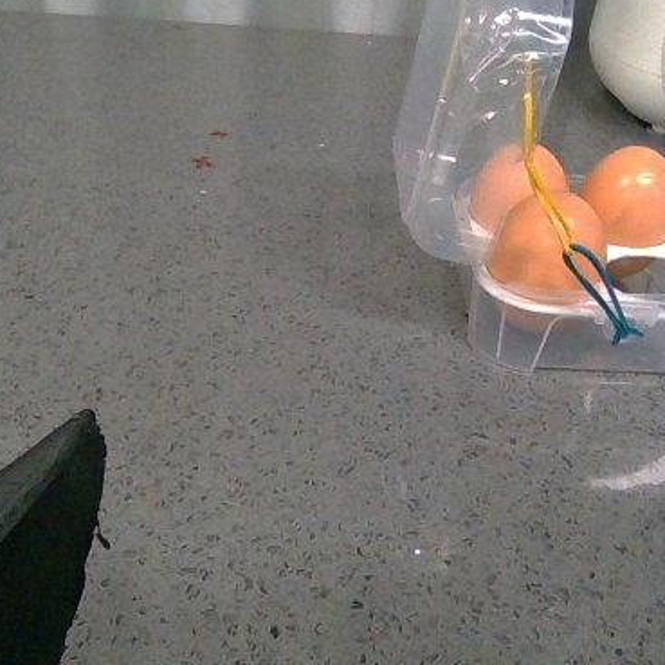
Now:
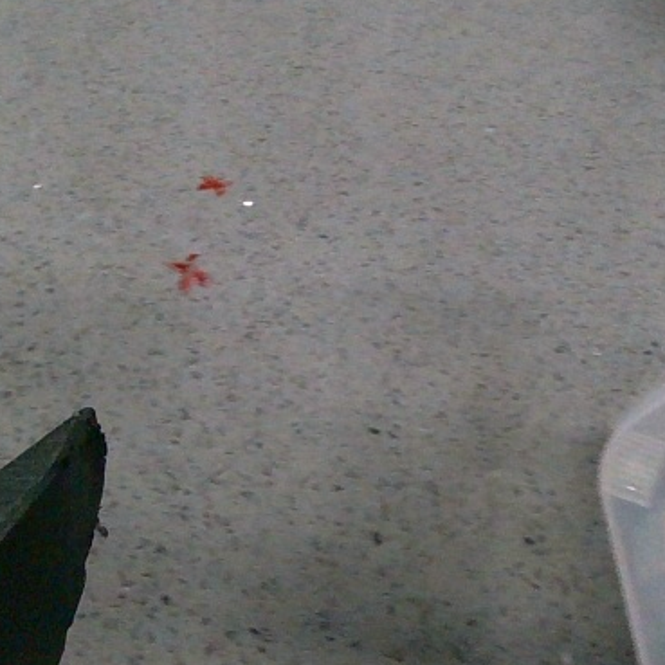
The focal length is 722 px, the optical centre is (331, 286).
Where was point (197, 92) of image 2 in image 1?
[210, 102]
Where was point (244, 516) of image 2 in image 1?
[223, 239]
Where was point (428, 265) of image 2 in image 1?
[348, 164]
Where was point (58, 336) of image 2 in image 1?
[120, 182]
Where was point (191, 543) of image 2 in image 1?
[192, 246]
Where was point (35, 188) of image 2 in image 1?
[107, 134]
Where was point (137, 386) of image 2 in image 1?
[165, 199]
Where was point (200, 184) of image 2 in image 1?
[209, 134]
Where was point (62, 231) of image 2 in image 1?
[123, 148]
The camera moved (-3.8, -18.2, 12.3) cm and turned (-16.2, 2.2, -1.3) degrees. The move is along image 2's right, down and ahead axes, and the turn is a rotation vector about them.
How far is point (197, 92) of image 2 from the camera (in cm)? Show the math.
In image 1: (210, 102)
Lens distortion: small
With the camera's turn undone = (210, 102) rotated by (16.2, -2.2, 1.3) degrees = (171, -145)
Parallax in y = -145 - 92 = -237 px
Pixels from centre = -145 - 286 = -431 px
Depth = (focal length * move down - pixels from centre * move ahead) / parallax = (722 * (-18.2) - (-431) * 12.3) / (-237) = (-13140.4 - (-5301.3)) / (-237) = -7839.1 / (-237) = 33.1 cm
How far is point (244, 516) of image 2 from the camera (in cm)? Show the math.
In image 1: (223, 239)
Lens distortion: small
With the camera's turn undone = (223, 239) rotated by (16.2, -2.2, 1.3) degrees = (190, 20)
Parallax in y = 20 - 516 = -496 px
Pixels from centre = 20 - 286 = -266 px
Depth = (focal length * move down - pixels from centre * move ahead) / parallax = (722 * (-18.2) - (-266) * 12.3) / (-496) = (-13140.4 - (-3271.8)) / (-496) = -9868.6 / (-496) = 19.9 cm
